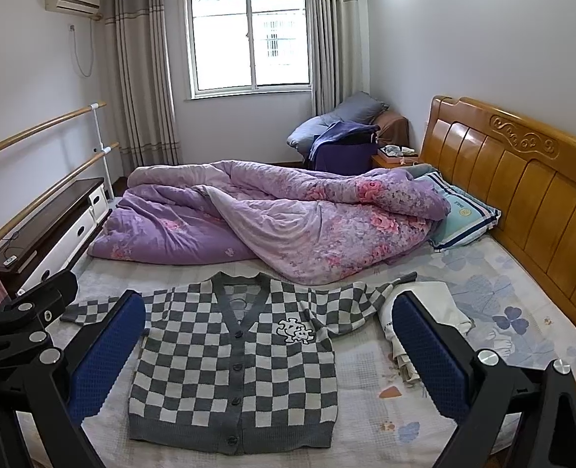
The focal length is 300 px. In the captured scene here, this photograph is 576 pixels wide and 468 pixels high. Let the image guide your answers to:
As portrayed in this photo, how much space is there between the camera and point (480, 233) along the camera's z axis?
4.213ft

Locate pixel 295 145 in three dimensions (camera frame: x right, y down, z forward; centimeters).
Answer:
(7.9, -87.3, 293.6)

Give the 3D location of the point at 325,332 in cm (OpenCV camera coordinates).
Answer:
(12.0, 31.1, 91.7)

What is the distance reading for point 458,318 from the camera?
2.802ft

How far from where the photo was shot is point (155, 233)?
4.243ft

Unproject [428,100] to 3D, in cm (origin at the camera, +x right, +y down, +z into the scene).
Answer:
(115.5, -104.6, 209.8)

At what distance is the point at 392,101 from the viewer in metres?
2.79

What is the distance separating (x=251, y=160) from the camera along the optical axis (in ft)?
11.71

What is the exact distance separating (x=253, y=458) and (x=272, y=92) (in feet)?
11.38

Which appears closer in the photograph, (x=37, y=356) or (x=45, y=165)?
(x=37, y=356)

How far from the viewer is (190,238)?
1.28 m

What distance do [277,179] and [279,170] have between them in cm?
7.3

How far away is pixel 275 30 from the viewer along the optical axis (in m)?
2.99

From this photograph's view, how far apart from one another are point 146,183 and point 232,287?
0.97 metres

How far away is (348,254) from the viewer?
1160 mm

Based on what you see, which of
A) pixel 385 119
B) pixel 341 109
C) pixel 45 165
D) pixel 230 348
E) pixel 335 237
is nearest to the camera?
pixel 230 348

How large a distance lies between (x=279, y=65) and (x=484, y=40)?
252.5 centimetres

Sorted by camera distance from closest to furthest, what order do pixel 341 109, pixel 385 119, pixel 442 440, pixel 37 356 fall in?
pixel 37 356 → pixel 442 440 → pixel 385 119 → pixel 341 109

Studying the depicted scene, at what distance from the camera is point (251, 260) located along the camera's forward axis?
127.1 centimetres

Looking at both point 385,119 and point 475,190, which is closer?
point 475,190

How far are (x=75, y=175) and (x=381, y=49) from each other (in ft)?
10.69

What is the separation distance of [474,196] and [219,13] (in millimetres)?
3284

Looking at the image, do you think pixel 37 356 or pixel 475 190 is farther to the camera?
pixel 475 190
